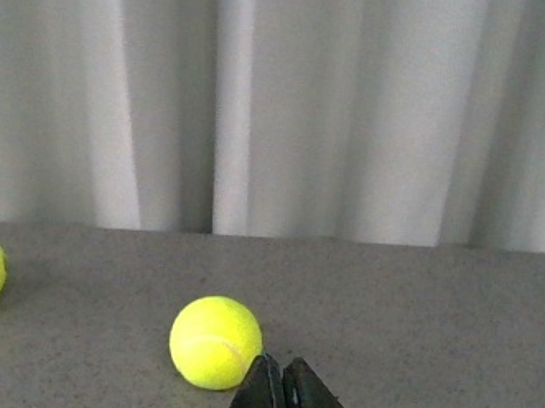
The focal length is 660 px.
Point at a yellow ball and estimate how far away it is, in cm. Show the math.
Pixel: (216, 336)
Endpoints: (215, 296), (215, 389)
Span in pixels = 389 - 296 = 93 px
True span ≈ 6.6 cm
Distance from the camera = focal length × true span / span in pixels = 660 × 6.6 / 93 = 46.8 cm
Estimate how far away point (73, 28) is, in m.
0.597
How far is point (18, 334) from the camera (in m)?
0.539
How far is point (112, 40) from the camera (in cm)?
57.9
